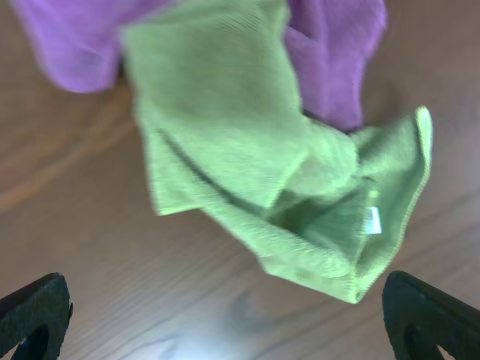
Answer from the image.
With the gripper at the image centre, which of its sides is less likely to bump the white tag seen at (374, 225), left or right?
Left.
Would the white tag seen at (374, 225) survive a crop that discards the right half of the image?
No.
